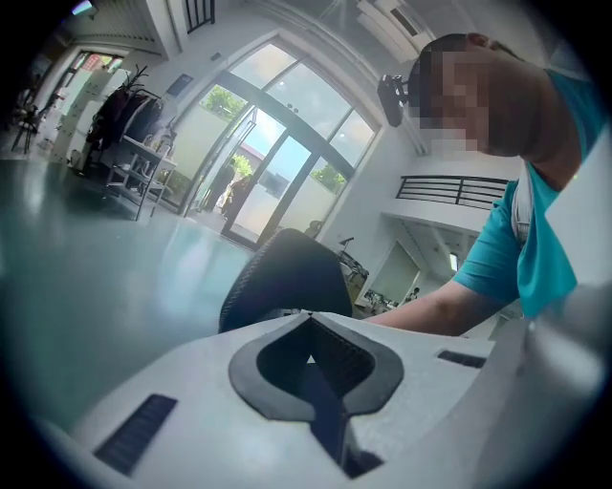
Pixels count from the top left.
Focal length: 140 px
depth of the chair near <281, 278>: 33.3 centimeters
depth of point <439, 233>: 287.5 centimeters
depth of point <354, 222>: 319.0 centimeters
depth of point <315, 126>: 255.1 centimeters
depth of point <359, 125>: 288.1 centimeters
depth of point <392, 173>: 321.0 centimeters
